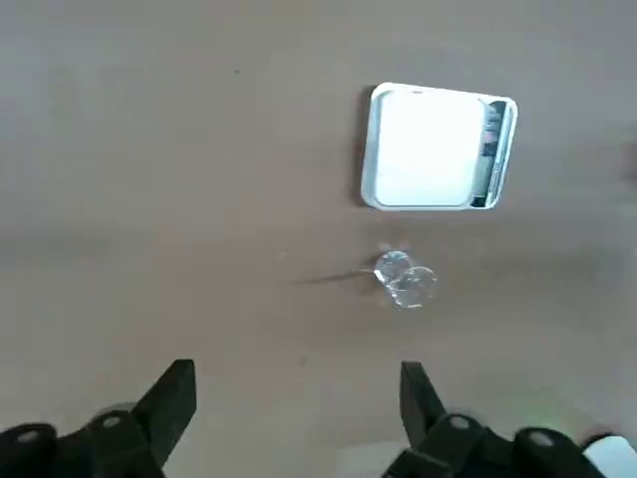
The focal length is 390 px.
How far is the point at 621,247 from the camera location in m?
0.650

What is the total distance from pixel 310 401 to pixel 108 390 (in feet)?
0.923

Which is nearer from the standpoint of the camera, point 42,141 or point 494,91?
point 42,141

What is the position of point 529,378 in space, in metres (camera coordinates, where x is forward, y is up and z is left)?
(0.695, -0.244, -0.379)

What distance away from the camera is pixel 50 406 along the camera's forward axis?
1.621 ft

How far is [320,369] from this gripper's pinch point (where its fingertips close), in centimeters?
44.3

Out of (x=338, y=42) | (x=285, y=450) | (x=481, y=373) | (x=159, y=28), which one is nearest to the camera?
(x=159, y=28)

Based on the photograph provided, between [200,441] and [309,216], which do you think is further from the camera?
[200,441]

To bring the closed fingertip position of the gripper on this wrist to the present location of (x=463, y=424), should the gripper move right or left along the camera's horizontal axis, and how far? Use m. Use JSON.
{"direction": "right", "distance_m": 0.044}

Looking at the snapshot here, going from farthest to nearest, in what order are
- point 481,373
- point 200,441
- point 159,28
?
point 481,373
point 200,441
point 159,28

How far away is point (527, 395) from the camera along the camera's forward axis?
27.89 inches

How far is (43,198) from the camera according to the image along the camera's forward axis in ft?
1.374

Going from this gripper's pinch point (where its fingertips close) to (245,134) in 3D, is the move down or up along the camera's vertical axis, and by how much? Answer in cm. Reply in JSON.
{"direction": "up", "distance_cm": 17.8}

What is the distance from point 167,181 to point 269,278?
0.173 meters

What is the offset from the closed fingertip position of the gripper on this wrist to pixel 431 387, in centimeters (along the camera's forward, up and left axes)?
(-3.8, 0.7, -4.2)

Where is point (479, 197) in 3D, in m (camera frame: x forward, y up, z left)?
(0.528, 0.064, -0.218)

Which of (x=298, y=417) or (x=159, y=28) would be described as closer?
(x=159, y=28)

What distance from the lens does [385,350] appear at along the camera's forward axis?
23.43 inches

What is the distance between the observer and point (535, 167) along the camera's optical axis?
55.9 centimetres

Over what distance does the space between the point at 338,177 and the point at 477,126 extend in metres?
0.183

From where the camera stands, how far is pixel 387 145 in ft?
1.500

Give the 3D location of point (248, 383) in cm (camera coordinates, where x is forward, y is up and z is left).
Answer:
(55.5, -20.1, 10.3)

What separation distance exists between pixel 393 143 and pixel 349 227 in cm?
12.3

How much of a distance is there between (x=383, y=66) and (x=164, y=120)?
10.35 inches

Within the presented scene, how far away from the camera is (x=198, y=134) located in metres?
0.437

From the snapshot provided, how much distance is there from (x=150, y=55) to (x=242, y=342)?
0.364 metres

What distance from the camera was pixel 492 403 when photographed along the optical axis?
69.2cm
